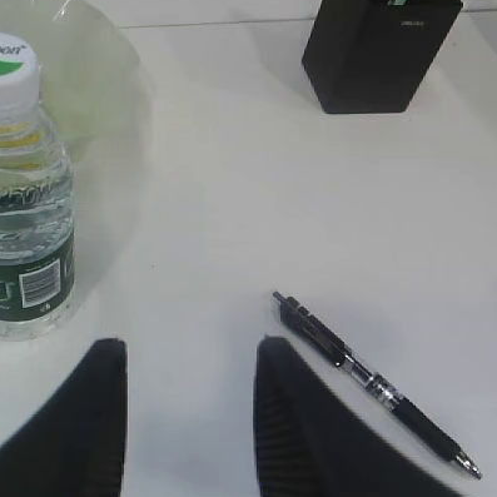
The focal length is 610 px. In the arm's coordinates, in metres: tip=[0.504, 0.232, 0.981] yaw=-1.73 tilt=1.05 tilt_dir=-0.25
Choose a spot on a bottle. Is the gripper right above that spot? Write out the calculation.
Bottle: pixel (13, 192)
Going straight down, the gripper lands: below the image
Gap right in the image ~ -0.060 m
Gap up in the image ~ 0.119 m
Image right, in the arm's axes = (cos(yaw), sin(yaw)) = (cos(-1.73), sin(-1.73)) = (-0.159, -0.987)
Image up, in the arm's axes = (-sin(yaw), cos(yaw)) = (0.987, -0.159)
Move = gap right * image right + gap up * image up = -0.060 * (-0.159, -0.987) + 0.119 * (0.987, -0.159) = (0.127, 0.040) m
New position = tip + move = (0.504, 0.232) + (0.127, 0.040) = (0.631, 0.272) m
Distance to move = sqrt(0.127**2 + 0.040**2) = 0.133 m
Lined up (within 0.02 m)? 0.133 >= 0.02, so no
